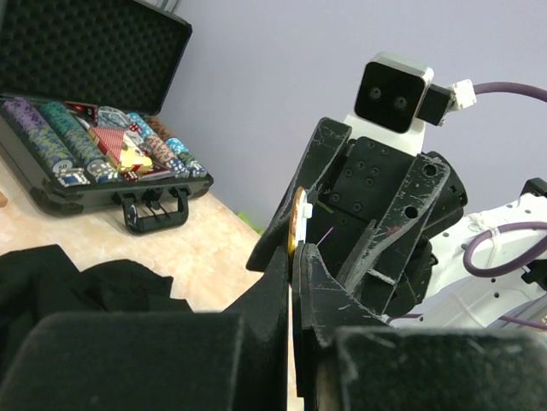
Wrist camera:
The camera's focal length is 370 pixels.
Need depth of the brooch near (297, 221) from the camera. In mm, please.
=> From the lens, the brooch near (297, 221) is about 148 mm away.
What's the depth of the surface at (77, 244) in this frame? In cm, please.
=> The surface at (77, 244) has a depth from the camera of 52.0 cm.
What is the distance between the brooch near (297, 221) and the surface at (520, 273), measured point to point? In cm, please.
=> Straight-line distance, the brooch near (297, 221) to the surface at (520, 273): 42.8 cm.
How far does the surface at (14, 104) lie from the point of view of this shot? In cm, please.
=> Along the camera's viewing axis, the surface at (14, 104) is 56.2 cm out.
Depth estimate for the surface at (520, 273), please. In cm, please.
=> The camera sees the surface at (520, 273) at a depth of 44.2 cm.
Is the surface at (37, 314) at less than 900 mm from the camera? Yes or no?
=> Yes
